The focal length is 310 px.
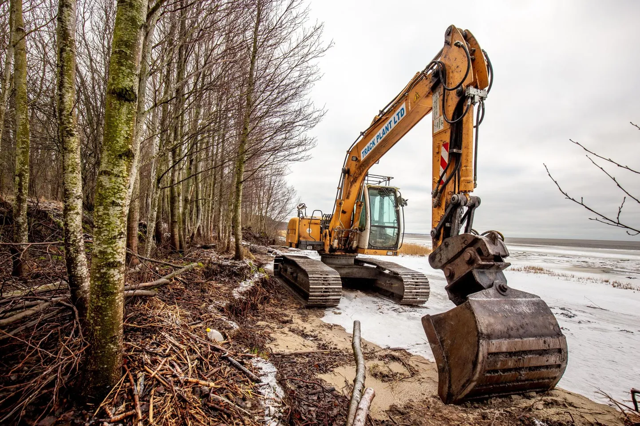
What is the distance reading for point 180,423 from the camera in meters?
2.02

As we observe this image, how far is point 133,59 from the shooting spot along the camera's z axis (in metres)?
2.04

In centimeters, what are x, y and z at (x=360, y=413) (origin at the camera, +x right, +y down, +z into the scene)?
(29, 146, 226)

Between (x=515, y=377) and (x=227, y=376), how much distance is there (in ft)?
8.17

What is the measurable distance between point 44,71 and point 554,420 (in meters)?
10.2

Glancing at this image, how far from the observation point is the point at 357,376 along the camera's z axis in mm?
2791

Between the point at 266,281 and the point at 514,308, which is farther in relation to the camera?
the point at 266,281

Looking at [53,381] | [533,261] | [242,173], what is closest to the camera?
[53,381]

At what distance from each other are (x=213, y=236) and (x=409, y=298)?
15464 millimetres

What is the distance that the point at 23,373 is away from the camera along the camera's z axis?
2006 mm

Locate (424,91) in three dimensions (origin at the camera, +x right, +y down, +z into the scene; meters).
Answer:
(1.71, -1.97, 5.06)

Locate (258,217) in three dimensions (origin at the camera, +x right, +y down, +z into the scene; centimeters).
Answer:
(-525, 38, 2641)

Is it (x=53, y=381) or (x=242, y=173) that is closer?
(x=53, y=381)

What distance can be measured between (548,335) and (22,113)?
674 cm

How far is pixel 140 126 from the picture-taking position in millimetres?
4094

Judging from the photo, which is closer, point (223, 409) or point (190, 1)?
point (223, 409)

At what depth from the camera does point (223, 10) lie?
472 centimetres

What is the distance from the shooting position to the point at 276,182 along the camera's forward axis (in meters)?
26.4

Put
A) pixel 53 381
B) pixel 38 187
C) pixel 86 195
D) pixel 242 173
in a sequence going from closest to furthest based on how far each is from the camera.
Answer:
1. pixel 53 381
2. pixel 86 195
3. pixel 242 173
4. pixel 38 187

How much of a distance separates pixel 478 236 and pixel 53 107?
8.65m

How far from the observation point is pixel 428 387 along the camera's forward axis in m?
3.36

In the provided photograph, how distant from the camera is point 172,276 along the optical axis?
14.9 feet

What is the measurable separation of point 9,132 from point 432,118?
1415cm
